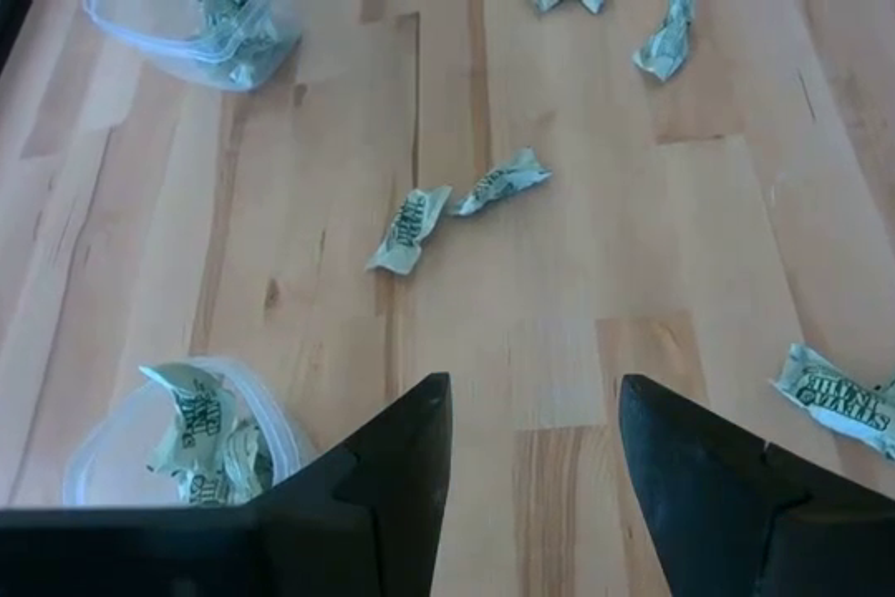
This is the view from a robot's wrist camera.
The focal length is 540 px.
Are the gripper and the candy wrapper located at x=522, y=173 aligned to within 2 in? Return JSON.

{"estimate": true}

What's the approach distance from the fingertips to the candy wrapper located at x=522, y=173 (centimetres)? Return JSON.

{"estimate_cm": 19.0}

